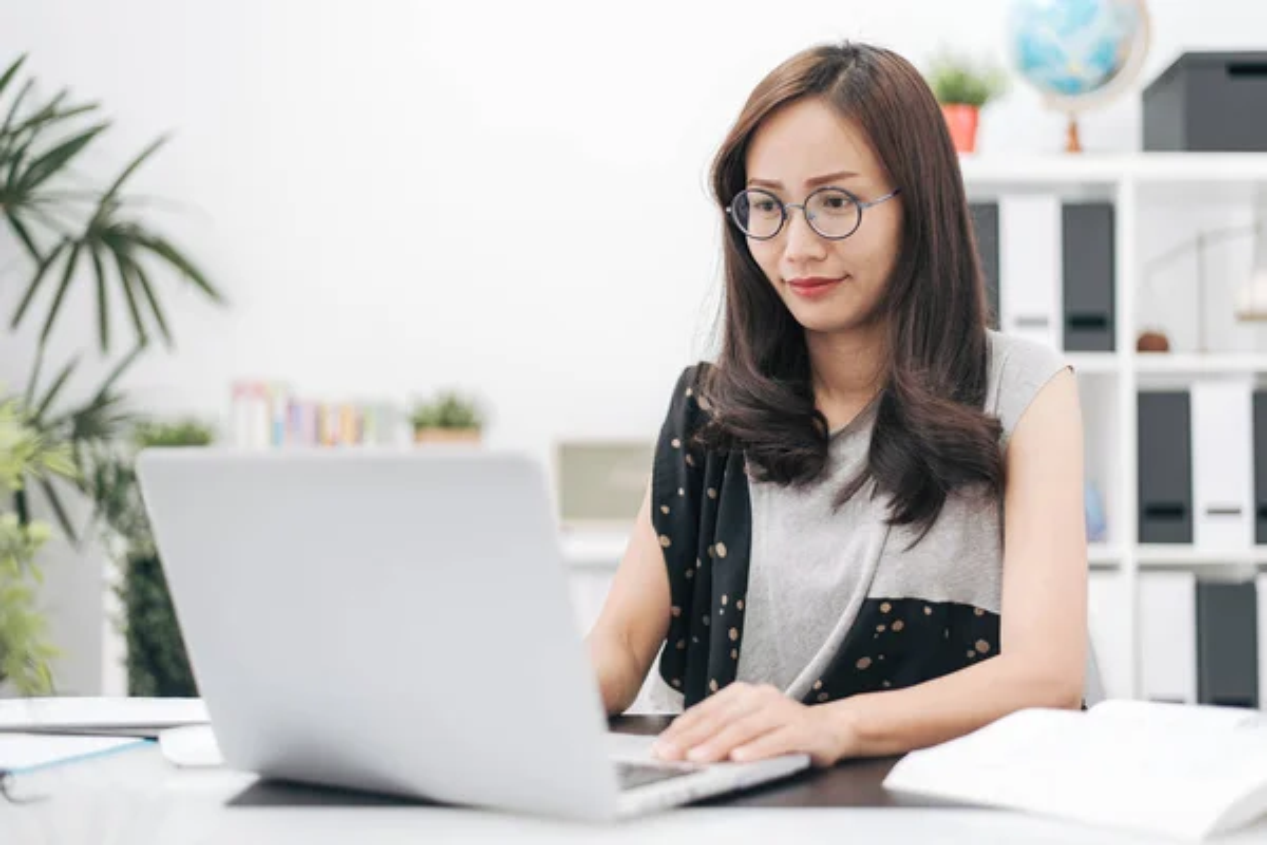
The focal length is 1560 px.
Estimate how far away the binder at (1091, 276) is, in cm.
300.0
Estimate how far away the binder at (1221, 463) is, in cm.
298.2
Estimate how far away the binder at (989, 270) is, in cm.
300.4
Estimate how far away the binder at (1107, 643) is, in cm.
296.9
